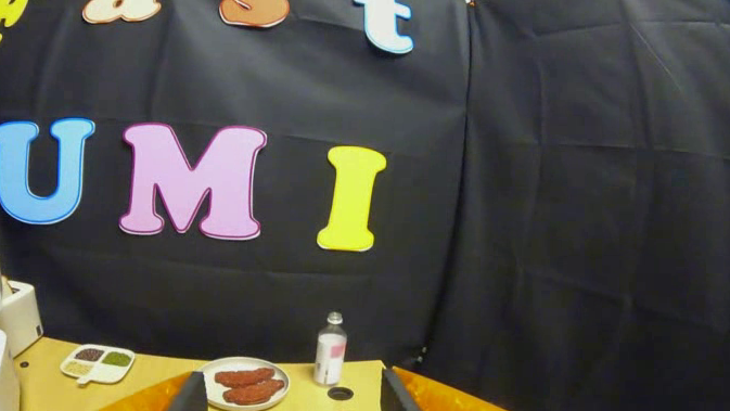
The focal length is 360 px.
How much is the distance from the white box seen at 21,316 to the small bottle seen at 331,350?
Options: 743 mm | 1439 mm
743 mm

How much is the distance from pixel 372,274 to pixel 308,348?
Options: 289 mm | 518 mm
289 mm

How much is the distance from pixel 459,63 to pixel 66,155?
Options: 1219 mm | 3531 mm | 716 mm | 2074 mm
1219 mm

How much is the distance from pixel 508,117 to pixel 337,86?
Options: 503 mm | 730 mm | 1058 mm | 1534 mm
503 mm

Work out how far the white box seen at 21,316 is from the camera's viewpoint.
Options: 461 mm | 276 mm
461 mm

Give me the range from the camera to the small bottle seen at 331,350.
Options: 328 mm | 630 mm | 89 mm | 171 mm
630 mm

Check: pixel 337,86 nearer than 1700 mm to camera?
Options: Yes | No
Yes

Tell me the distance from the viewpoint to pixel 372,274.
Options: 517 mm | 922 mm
922 mm

